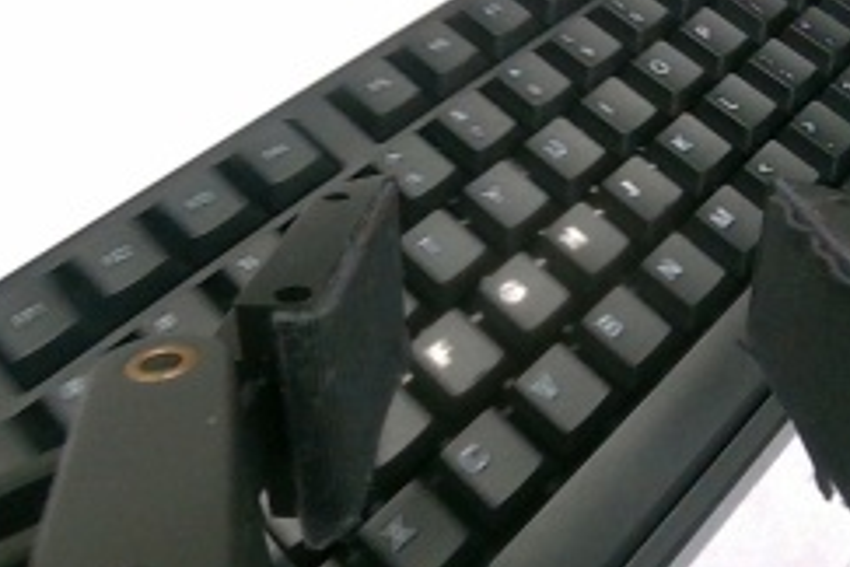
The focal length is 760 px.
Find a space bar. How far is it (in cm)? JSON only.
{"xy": [561, 558], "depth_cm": 13.0}
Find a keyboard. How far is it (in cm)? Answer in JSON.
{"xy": [743, 36], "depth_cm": 19.3}
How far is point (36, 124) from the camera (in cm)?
18.6
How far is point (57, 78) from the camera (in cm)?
19.5
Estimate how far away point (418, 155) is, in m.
0.165
